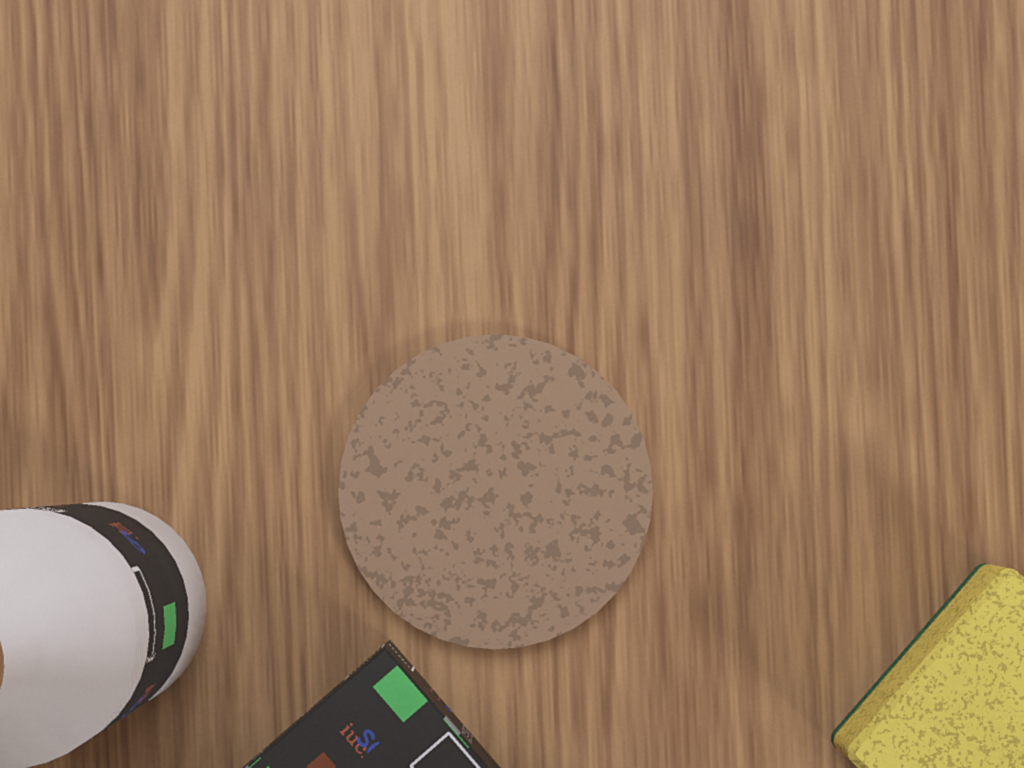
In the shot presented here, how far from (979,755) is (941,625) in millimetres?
39

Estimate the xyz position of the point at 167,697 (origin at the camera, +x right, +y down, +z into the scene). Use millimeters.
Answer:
(-99, 90, 724)

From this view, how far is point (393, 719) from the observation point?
69.4cm

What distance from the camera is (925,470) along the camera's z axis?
726mm

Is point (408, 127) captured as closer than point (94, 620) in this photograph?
No

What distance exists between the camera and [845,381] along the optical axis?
727mm

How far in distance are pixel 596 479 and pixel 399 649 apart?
0.075m

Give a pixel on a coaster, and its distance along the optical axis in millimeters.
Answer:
(495, 491), 722 millimeters

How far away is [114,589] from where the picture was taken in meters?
0.583

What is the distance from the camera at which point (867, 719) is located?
692mm

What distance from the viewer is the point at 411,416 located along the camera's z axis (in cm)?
72.3

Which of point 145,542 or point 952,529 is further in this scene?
point 952,529

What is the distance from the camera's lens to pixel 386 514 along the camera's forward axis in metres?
0.722

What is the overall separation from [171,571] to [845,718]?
19.8 cm

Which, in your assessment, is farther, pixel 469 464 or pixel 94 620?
pixel 469 464

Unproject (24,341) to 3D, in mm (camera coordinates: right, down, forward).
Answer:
(-140, -12, 727)

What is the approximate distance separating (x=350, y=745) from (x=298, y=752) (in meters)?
0.014

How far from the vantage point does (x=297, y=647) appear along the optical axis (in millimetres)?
725
